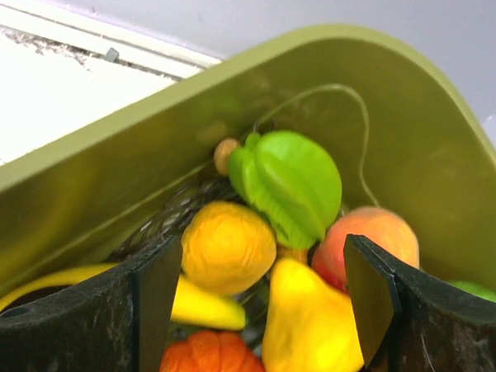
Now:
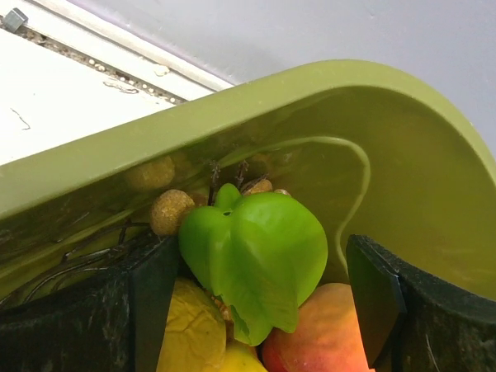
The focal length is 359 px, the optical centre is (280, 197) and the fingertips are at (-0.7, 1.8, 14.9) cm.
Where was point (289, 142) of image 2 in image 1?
[300, 95]
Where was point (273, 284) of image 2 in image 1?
[296, 198]
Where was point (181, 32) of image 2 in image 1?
[219, 39]
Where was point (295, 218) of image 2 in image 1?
[300, 146]
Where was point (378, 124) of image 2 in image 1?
[363, 71]
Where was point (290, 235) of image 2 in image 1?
[299, 158]
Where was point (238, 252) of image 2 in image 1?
[261, 174]
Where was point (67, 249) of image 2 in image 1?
[164, 199]
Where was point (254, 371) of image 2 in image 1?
[304, 275]
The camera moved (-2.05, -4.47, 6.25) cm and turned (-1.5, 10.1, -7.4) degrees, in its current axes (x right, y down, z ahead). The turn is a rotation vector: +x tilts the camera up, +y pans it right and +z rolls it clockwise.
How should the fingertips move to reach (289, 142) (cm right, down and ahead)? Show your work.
Match in image 1: (300, 95)
Lens distortion: small
With the camera's turn undone = (300, 95) rotated by (1.5, -10.1, 7.4) degrees = (250, 84)
Shift in y = 84 - 142 = -58 px
Pixels from centre = 84 - 197 = -113 px
Depth = (focal length * move down - pixels from centre * move ahead) / shift = (359 * (-4.47) - (-113) * 6.25) / (-58) = (-1604.73 - (-706.25)) / (-58) = -898.48 / (-58) = 15.5 cm
Right of the camera = (x - centre x) * depth / focal length = (289 - 280) * 15.5 / 359 = 0.4 cm
Down from the camera = (y - centre y) * depth / focal length = (142 - 197) * 15.5 / 359 = -2.4 cm
Offset = (right, down, depth) - fingertips = (0.4, -2.4, 15.5) - (-0.7, 1.8, 14.9) = (1.1, -4.2, 0.6) cm
Between the fingers? no
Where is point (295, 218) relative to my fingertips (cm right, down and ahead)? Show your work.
Match in image 1: (300, 146)
Lens distortion: small
With the camera's turn undone = (300, 146) rotated by (1.5, -10.1, 7.4) degrees = (244, 135)
Shift in y = 135 - 218 = -83 px
Pixels from centre = 135 - 197 = -62 px
Depth = (focal length * move down - pixels from centre * move ahead) / shift = (359 * (-4.47) - (-62) * 6.25) / (-83) = (-1604.73 - (-387.5)) / (-83) = -1217.23 / (-83) = 14.7 cm
Right of the camera = (x - centre x) * depth / focal length = (295 - 280) * 14.7 / 359 = 0.6 cm
Down from the camera = (y - centre y) * depth / focal length = (218 - 197) * 14.7 / 359 = 0.9 cm
Offset = (right, down, depth) - fingertips = (0.6, 0.9, 14.7) - (-0.7, 1.8, 14.9) = (1.3, -0.9, -0.2) cm
Between the fingers? maybe
